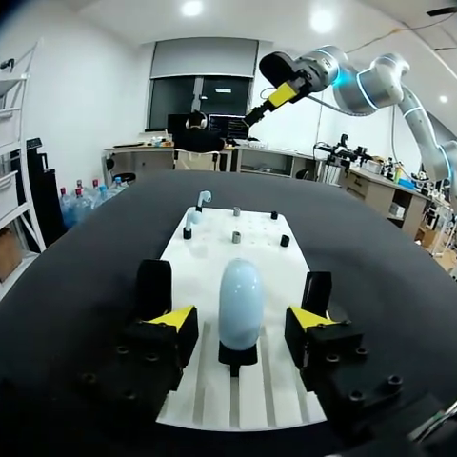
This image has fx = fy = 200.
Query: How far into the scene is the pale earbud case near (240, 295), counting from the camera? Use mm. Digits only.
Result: 94
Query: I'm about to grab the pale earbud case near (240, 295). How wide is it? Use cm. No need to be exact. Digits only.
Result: 2
